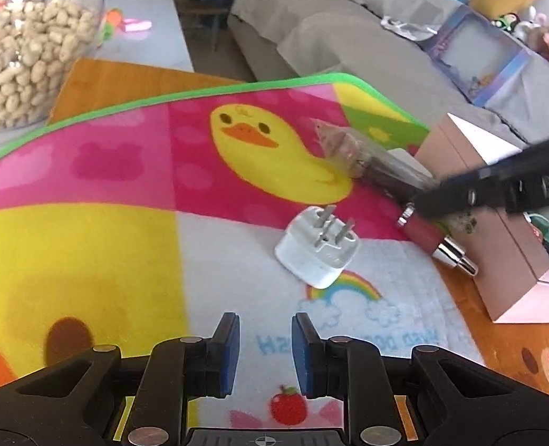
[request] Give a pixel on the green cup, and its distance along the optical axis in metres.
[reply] not in frame
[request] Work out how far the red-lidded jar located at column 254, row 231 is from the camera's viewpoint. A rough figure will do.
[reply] no red-lidded jar visible
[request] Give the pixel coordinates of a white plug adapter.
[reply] column 317, row 251
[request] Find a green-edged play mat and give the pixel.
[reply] column 51, row 237
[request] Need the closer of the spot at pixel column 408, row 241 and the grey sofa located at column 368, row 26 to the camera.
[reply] the spot at pixel column 408, row 241
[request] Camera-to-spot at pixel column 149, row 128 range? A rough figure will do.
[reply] 0.26 meters
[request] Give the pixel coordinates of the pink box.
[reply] column 521, row 263
